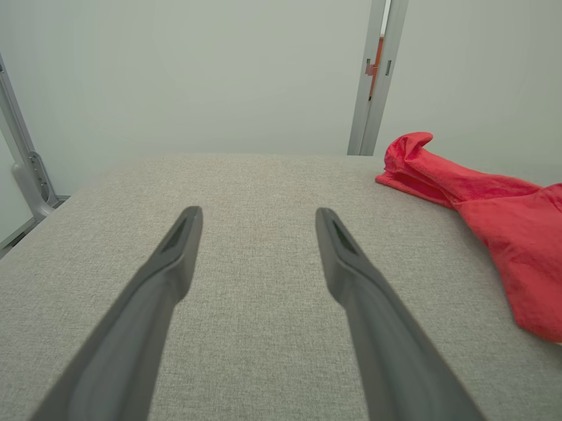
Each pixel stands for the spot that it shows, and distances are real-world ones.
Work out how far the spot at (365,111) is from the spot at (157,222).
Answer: The Euclidean distance from the spot at (365,111) to the spot at (157,222) measures 0.645 metres.
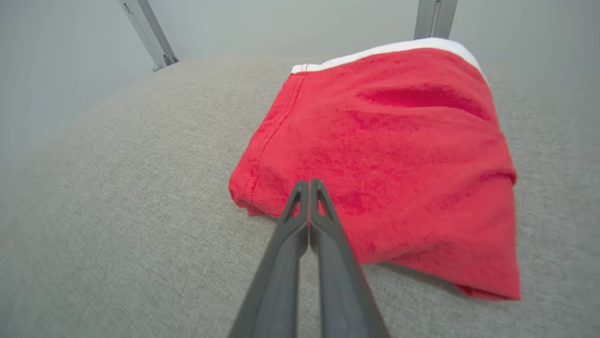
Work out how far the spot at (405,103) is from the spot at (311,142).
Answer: The Euclidean distance from the spot at (405,103) to the spot at (311,142) measures 0.063 metres.
